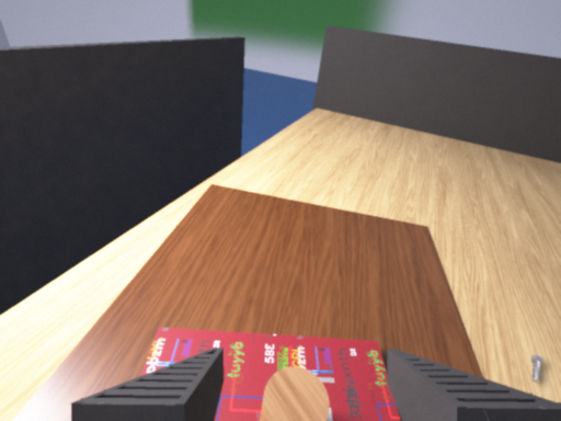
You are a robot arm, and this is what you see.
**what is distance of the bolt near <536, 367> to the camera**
260mm.

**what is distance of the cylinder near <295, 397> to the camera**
168mm.

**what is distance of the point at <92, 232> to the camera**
634mm.

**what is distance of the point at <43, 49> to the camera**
450mm.

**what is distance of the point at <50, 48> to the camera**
458mm.

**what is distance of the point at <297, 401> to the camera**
166mm.

